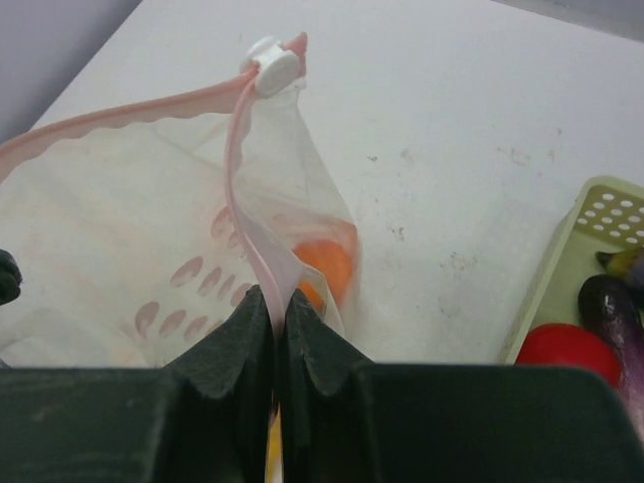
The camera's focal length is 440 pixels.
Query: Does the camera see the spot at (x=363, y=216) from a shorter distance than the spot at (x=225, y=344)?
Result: no
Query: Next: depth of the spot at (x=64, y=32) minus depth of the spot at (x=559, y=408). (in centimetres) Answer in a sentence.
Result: Along the optical axis, the spot at (x=64, y=32) is offset behind the spot at (x=559, y=408) by 54.9cm.
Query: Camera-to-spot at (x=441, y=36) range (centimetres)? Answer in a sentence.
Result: In this image, the depth of the spot at (x=441, y=36) is roughly 57.0cm.
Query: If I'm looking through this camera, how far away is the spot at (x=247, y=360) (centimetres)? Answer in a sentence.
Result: Looking through the camera, the spot at (x=247, y=360) is about 8.1cm away.
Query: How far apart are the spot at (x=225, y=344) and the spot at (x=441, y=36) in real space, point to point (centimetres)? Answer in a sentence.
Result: As the crow flies, the spot at (x=225, y=344) to the spot at (x=441, y=36) is 58.4cm.
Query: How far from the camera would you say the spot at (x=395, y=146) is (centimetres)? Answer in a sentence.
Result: Relative to the camera, the spot at (x=395, y=146) sits at a depth of 51.7cm.
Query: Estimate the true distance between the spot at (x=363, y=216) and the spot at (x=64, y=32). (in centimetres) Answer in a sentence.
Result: Measured point to point, the spot at (x=363, y=216) and the spot at (x=64, y=32) are 49.8cm apart.
